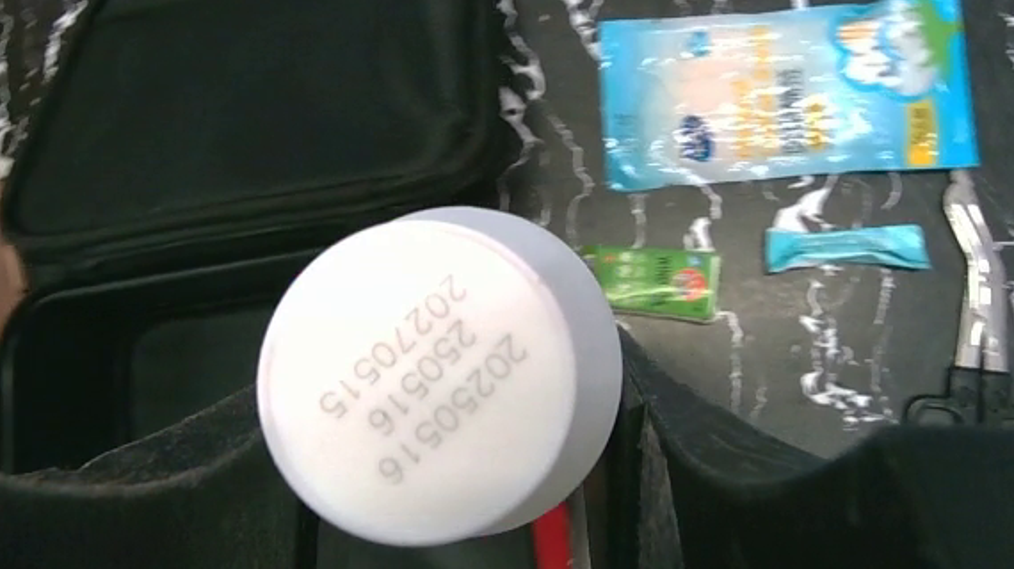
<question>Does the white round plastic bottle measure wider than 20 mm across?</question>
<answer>Yes</answer>
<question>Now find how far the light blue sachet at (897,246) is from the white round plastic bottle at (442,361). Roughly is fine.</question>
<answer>Around 320 mm</answer>
